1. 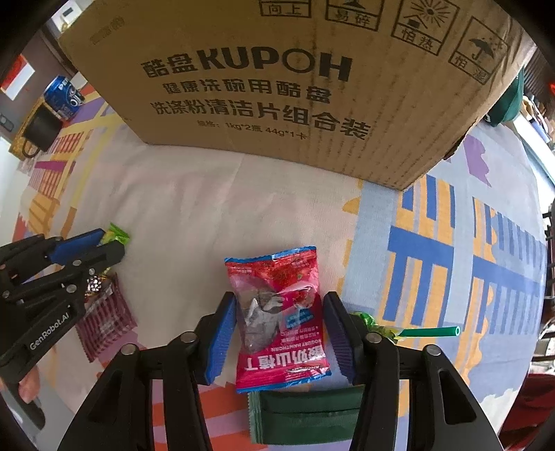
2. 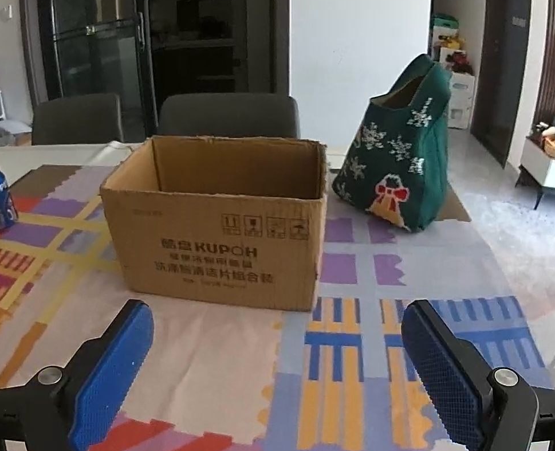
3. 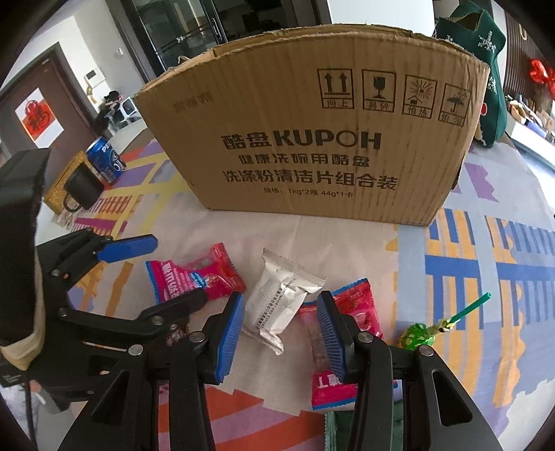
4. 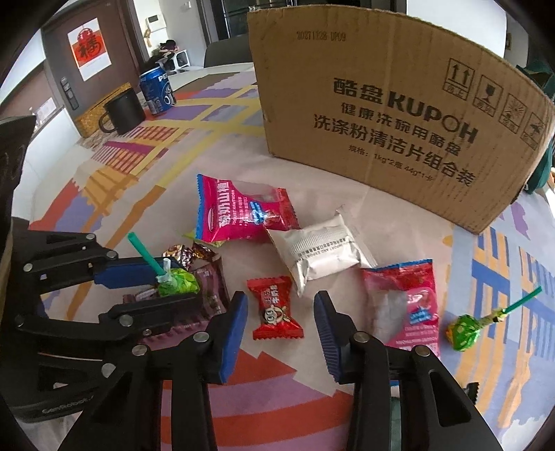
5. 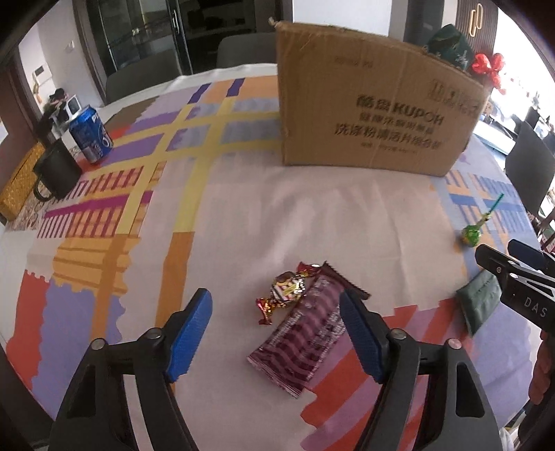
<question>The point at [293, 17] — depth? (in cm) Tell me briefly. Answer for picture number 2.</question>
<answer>I'd say 127 cm.</answer>
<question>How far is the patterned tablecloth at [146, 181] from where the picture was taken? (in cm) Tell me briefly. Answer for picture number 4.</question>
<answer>22 cm.</answer>
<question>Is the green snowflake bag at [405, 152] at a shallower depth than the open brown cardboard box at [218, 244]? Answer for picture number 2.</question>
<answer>No</answer>
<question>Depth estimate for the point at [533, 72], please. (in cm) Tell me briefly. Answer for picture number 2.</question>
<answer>Its depth is about 185 cm.</answer>
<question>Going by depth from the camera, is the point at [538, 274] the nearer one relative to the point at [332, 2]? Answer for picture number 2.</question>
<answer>No</answer>
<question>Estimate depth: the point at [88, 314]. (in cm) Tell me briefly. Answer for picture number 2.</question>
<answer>38 cm or so.</answer>
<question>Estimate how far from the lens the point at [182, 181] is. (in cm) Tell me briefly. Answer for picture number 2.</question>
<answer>Estimated at 47 cm.</answer>
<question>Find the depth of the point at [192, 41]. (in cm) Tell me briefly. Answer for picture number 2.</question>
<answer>It's about 276 cm away.</answer>
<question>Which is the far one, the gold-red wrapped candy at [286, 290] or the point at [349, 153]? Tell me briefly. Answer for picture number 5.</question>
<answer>The point at [349, 153], it's more distant.</answer>
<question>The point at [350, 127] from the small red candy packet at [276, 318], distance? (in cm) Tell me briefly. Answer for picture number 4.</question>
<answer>They're about 14 cm apart.</answer>
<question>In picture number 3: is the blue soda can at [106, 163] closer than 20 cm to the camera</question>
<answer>No</answer>
